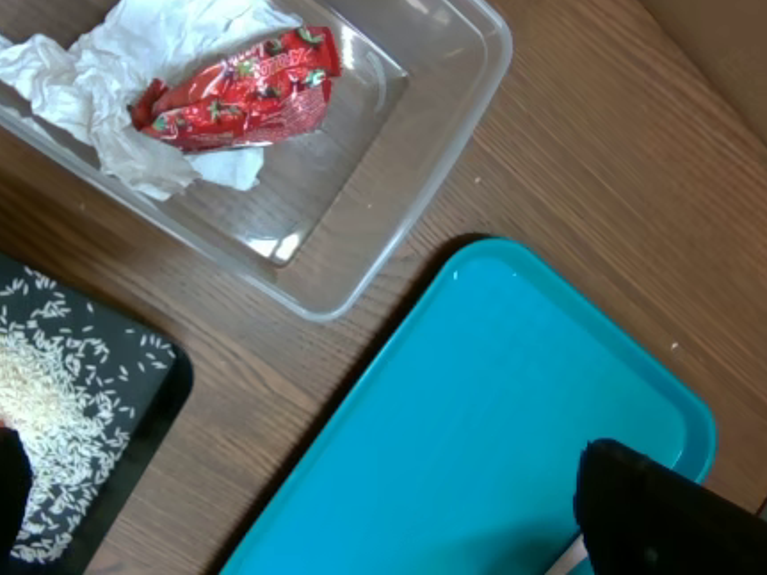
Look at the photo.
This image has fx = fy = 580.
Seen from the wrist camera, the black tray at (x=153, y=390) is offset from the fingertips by 0.10 m left.
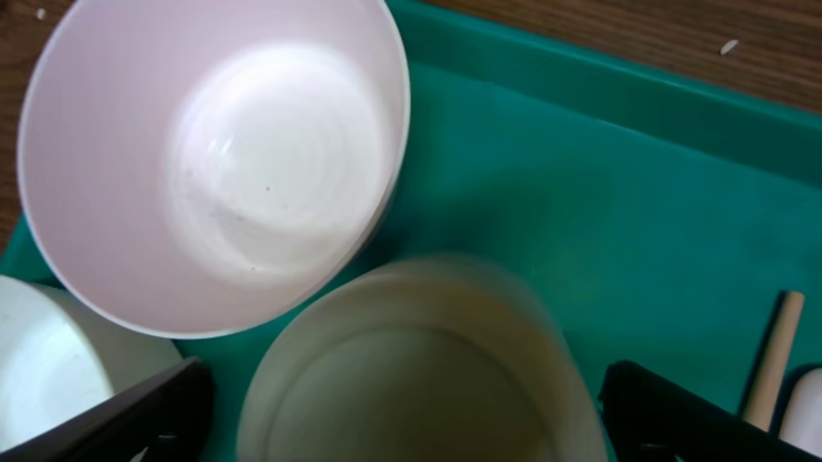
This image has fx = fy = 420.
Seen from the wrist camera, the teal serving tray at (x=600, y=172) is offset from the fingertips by 0.07 m right.
